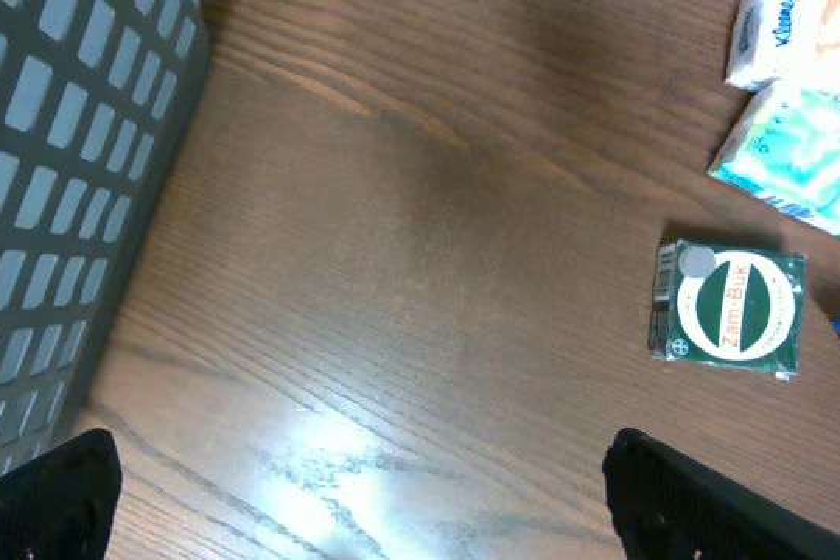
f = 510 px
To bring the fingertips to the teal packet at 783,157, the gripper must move 22 centimetres to the right, 2 centimetres up and 18 centimetres forward.
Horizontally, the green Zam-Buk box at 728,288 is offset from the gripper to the right.
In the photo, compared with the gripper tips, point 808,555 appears lower.
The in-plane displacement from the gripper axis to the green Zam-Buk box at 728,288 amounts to 19 centimetres to the right and 4 centimetres down.
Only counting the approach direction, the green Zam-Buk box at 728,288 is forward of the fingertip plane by 16 centimetres.
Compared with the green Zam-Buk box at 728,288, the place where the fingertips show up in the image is lower.
